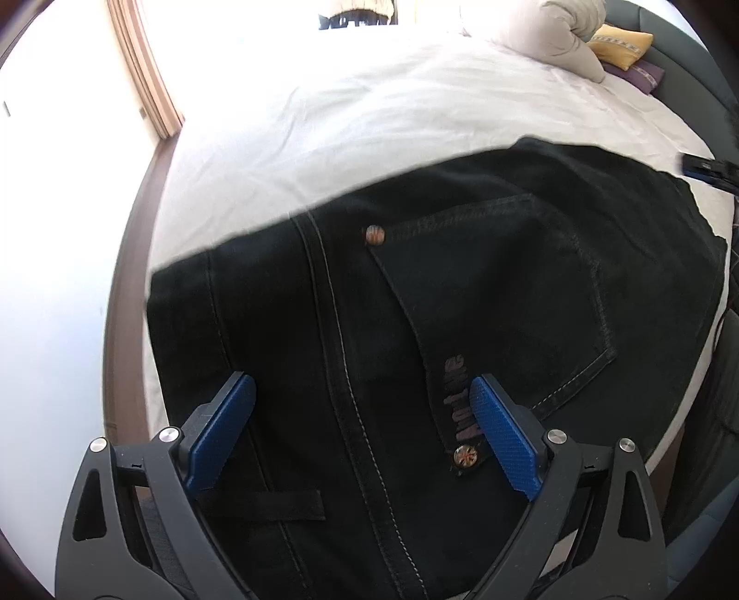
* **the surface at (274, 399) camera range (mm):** 114
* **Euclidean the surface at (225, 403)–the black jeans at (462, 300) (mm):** 109
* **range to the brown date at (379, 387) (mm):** Not in the image.
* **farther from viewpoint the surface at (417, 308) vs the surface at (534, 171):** surface at (534, 171)
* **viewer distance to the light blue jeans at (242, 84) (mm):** Not in the image.
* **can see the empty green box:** No.
